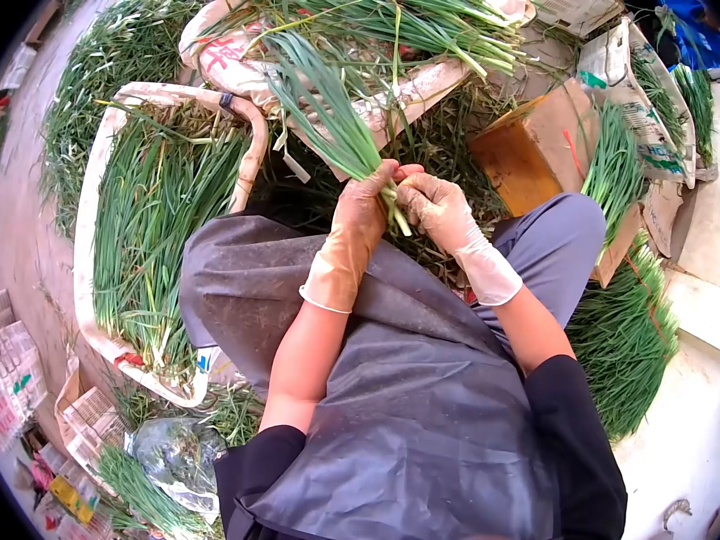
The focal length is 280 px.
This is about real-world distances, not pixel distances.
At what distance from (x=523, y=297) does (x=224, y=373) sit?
99.3 cm

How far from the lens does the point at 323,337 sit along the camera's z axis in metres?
0.344

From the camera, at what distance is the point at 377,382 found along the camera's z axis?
0.295 metres

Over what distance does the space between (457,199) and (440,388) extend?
205 mm

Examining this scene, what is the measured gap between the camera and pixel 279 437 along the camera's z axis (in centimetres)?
24.7

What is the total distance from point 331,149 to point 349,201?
93 mm

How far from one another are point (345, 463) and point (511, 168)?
2.457 feet

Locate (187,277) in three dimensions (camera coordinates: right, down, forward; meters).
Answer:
(-0.219, 0.009, 0.301)

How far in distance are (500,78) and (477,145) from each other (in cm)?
34.1

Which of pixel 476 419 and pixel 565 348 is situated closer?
pixel 476 419

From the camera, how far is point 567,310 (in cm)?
36.7

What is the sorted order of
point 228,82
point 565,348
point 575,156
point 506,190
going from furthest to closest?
1. point 506,190
2. point 575,156
3. point 228,82
4. point 565,348

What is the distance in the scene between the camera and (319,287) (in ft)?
1.100

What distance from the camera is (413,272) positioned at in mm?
467

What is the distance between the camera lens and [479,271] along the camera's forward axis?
1.001 ft

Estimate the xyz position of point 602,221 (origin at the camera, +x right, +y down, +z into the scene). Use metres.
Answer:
(0.402, -0.084, 0.323)

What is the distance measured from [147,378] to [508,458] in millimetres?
723

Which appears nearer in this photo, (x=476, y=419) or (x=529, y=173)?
(x=476, y=419)

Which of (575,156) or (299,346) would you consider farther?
(575,156)

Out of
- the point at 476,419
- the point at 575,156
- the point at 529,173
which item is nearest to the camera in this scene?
the point at 476,419

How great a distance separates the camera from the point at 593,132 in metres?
0.430

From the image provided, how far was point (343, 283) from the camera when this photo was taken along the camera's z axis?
1.117ft

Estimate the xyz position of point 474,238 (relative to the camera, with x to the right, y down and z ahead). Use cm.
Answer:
(13.2, -3.7, 30.0)
